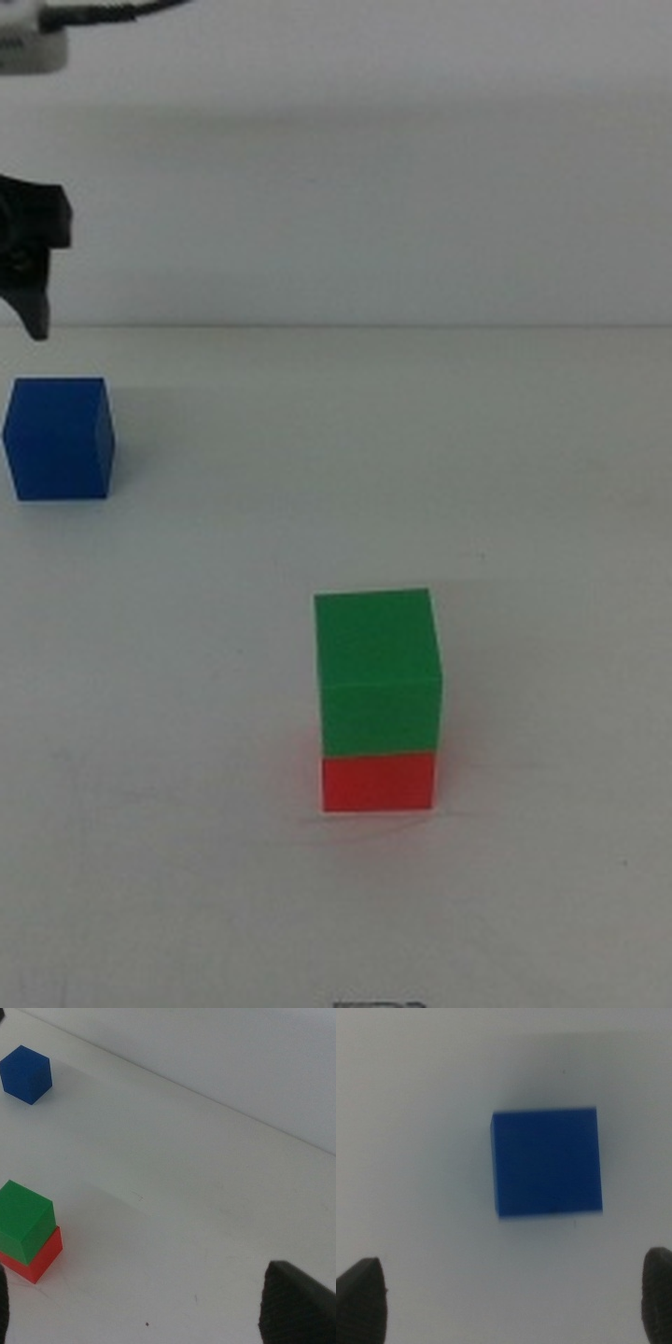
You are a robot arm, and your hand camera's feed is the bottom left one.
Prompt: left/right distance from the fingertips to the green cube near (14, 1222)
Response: left 9.7 cm

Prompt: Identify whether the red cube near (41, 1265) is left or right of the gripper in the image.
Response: left

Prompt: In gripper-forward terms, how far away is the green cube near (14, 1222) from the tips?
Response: 24.5 cm

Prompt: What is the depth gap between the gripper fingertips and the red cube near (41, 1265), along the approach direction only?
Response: 28.3 cm

